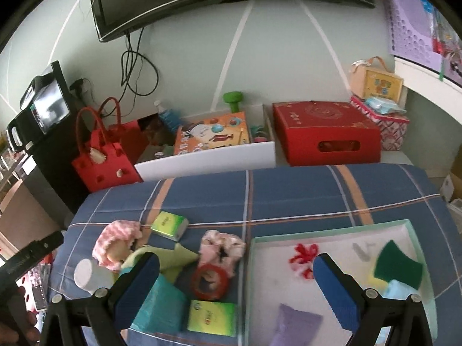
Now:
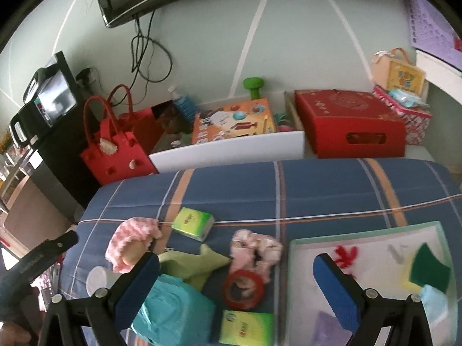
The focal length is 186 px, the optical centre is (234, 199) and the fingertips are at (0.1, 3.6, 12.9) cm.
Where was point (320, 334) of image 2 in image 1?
[279, 324]
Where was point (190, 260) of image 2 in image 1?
[163, 256]
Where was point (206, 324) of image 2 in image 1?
[176, 313]
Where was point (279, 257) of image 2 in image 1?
[242, 254]
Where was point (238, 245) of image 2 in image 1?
[206, 243]
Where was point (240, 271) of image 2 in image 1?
[207, 265]
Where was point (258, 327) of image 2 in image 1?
[221, 316]
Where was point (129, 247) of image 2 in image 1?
[113, 245]
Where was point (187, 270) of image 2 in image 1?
[161, 264]
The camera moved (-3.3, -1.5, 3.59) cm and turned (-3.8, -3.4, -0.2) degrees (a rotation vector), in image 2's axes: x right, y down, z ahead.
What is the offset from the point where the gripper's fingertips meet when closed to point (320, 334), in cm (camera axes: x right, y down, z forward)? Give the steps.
In image 1: (279, 324)
Lens distortion: too large to triangulate
Depth by eye ≈ 15.8 cm
Right of the camera ≈ 10.1 cm
Down from the camera ≈ 15.9 cm
Offset = (right, down, depth) - fingertips = (10.1, 15.9, 15.8) - (0.1, 3.6, 12.9) = (10.0, 12.3, 2.9) cm
Between the fingers? no
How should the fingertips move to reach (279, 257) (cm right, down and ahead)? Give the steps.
In image 1: (242, 254)
Lens distortion: too large to triangulate
Depth by eye ≈ 24.0 cm
Right of the camera ≈ 6.2 cm
Down from the camera ≈ 8.0 cm
Offset = (right, down, depth) - fingertips = (6.2, 8.0, 24.0) - (0.1, 3.6, 12.9) = (6.1, 4.4, 11.1) cm
Between the fingers? no
